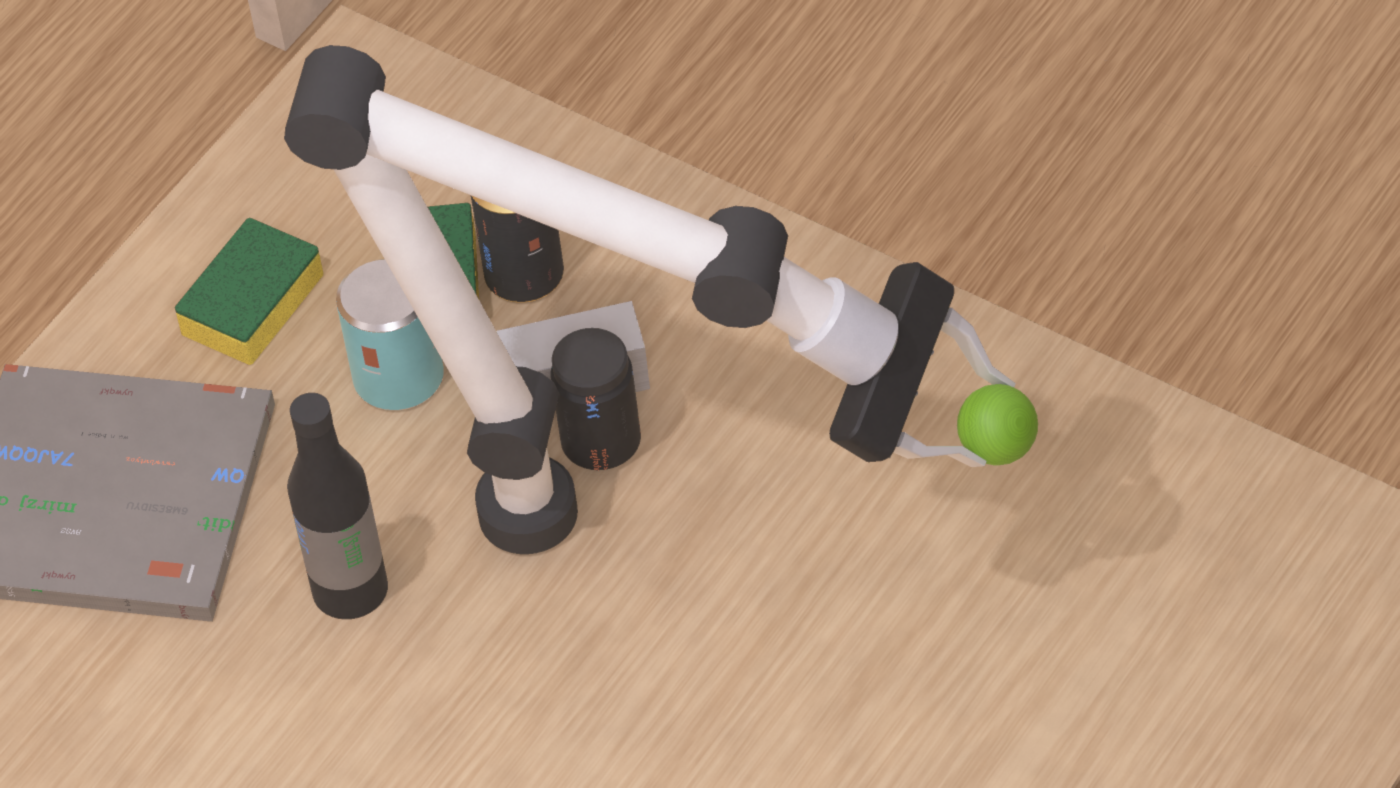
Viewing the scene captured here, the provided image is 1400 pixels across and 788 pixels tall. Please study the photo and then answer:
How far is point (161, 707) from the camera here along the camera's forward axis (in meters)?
3.40

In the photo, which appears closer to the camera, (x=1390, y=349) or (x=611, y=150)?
(x=611, y=150)

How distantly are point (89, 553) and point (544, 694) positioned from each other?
0.38 m

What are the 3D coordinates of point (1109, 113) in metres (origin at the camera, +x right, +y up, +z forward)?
(0.441, 0.302, 4.780)

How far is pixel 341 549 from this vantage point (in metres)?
3.37

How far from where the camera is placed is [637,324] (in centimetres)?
353.1

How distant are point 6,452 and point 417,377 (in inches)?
13.14

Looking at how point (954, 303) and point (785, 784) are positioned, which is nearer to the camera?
point (785, 784)

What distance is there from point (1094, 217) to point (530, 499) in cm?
139.7

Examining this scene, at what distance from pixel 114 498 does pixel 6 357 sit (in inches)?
47.57

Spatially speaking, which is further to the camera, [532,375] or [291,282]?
[291,282]

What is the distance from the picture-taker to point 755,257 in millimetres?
3152

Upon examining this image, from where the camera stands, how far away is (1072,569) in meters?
3.42

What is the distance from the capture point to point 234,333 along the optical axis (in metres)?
3.58

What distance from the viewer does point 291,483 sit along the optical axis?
3339mm

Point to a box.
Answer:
(123, 488)

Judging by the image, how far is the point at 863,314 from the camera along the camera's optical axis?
10.501 feet

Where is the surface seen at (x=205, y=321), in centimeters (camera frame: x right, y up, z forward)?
(-40.0, 5.9, 358.7)

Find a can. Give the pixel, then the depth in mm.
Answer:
[386, 340], 3487 mm
